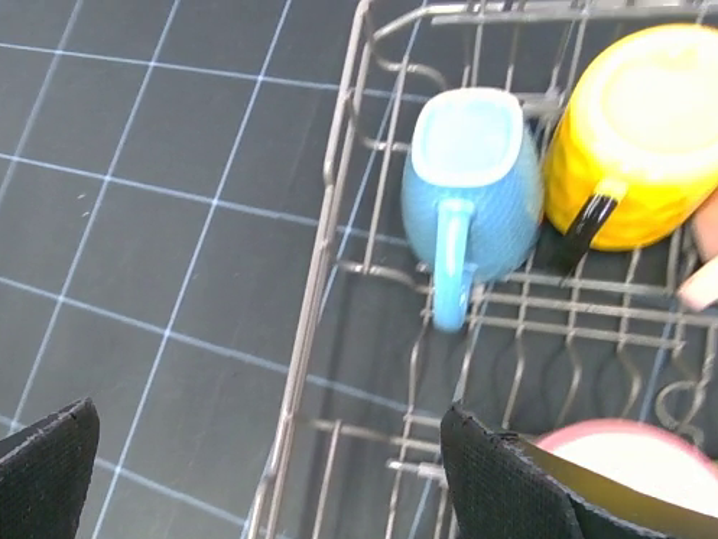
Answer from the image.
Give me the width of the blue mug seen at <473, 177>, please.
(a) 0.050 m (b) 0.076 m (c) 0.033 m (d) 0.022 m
b
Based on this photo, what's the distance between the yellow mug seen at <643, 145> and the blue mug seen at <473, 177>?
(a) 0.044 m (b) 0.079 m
b
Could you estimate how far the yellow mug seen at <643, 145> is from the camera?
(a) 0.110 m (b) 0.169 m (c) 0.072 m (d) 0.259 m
d
